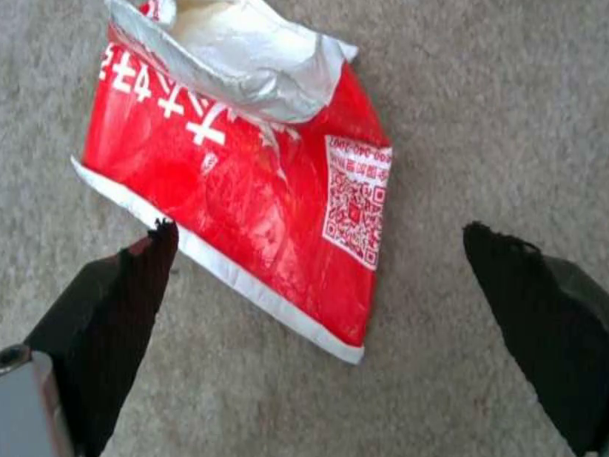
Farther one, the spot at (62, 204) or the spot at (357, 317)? The spot at (62, 204).
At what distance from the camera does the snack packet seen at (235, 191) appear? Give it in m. About 0.164 m.
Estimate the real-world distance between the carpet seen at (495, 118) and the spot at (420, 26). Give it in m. About 0.045 m.
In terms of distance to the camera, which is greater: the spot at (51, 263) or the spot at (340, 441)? The spot at (51, 263).
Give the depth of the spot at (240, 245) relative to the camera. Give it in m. About 0.160 m.
